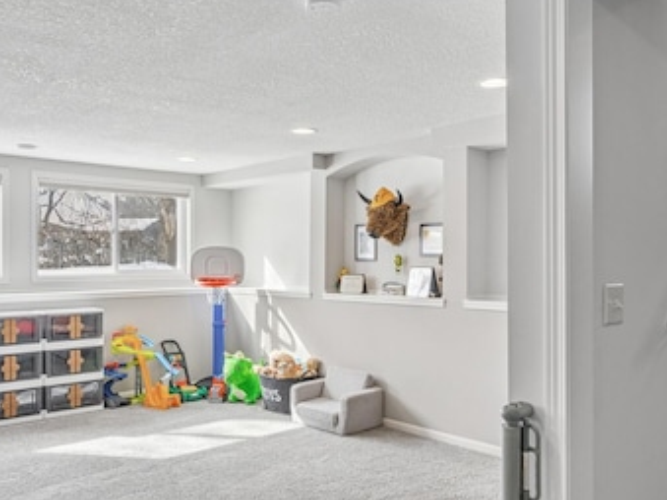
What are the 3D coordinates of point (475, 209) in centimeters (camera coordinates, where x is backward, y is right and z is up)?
(-477, 106, 30)

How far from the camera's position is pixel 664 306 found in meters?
2.10

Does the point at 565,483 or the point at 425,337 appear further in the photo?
the point at 425,337

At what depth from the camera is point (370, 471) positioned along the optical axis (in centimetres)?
408

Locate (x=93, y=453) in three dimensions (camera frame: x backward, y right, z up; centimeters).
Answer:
(-447, -168, -143)

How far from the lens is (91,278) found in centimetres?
640

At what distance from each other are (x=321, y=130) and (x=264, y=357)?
108 inches

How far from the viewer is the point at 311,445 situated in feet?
15.2

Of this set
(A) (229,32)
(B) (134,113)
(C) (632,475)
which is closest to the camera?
(C) (632,475)

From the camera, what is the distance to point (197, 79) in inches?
136

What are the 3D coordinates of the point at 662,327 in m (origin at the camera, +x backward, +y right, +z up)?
(-2.08, 1.09, -0.26)

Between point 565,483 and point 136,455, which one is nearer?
point 565,483

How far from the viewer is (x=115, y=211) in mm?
6698

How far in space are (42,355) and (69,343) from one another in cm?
24

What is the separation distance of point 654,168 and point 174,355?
17.5 ft

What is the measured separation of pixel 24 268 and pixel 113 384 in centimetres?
134

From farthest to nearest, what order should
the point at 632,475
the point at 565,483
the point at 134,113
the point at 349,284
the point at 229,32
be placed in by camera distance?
the point at 349,284
the point at 134,113
the point at 229,32
the point at 632,475
the point at 565,483

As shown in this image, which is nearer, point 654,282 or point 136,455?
point 654,282

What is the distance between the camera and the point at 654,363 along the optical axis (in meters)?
2.05

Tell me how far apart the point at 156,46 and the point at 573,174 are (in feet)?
6.60

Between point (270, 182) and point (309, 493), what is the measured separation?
12.7 ft

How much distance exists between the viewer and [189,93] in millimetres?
3734

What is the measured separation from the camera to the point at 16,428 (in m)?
5.18
